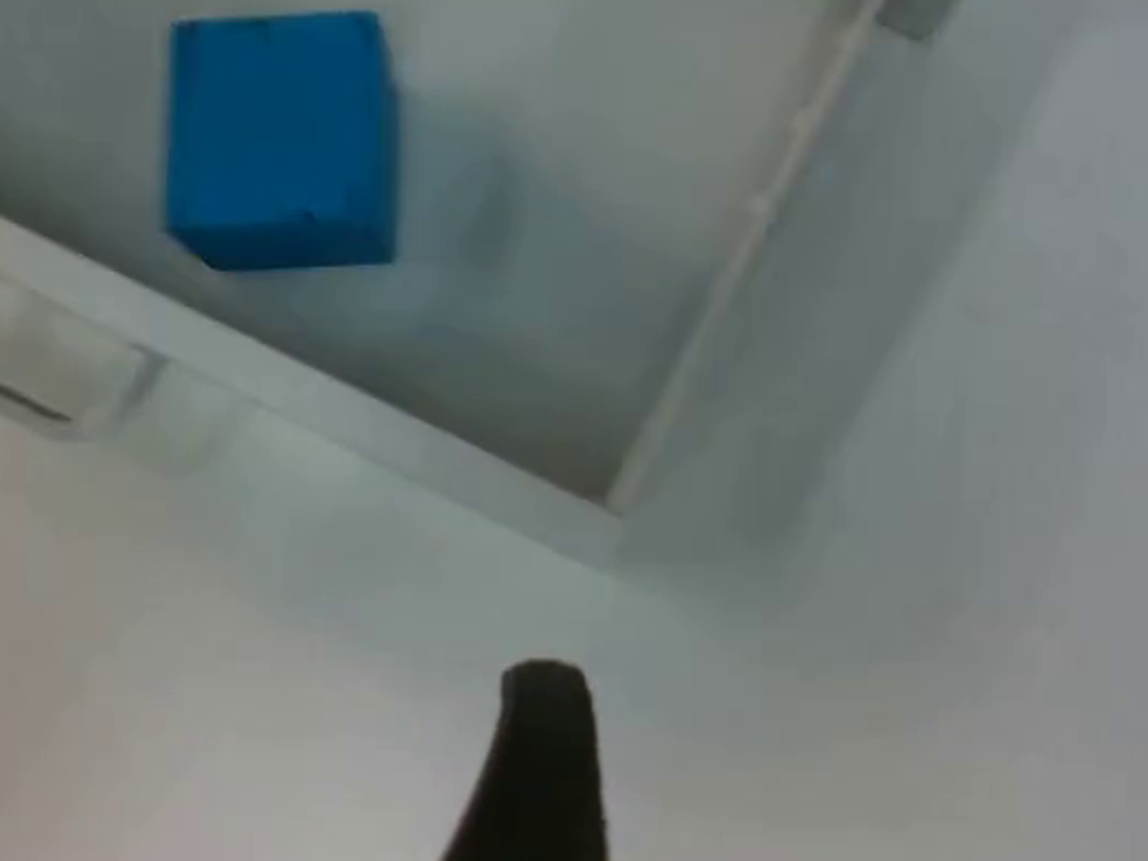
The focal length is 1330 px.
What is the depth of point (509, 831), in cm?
8.8
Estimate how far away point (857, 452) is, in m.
0.357
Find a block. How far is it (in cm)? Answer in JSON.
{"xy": [281, 141], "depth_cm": 31.7}
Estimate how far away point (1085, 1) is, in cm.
38.6
